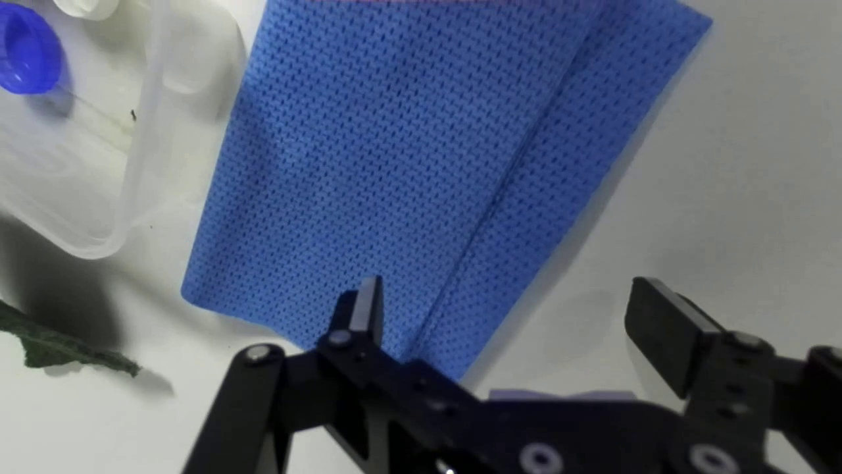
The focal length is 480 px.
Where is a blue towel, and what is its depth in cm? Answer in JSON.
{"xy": [421, 165], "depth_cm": 17.9}
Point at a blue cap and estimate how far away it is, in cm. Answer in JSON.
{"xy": [29, 53], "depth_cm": 22.8}
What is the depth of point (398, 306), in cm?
20.3
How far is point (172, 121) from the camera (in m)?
0.212
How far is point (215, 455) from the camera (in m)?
0.079
